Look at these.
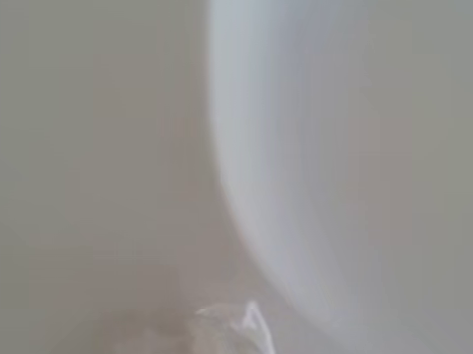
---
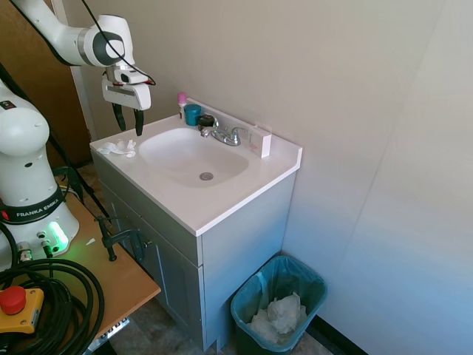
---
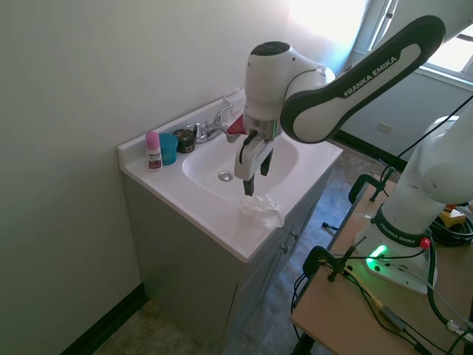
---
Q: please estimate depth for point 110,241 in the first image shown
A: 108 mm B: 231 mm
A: B
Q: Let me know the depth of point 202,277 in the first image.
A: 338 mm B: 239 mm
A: B
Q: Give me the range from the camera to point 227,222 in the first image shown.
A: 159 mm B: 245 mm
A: B
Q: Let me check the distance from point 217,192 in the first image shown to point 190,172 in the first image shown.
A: 13 mm
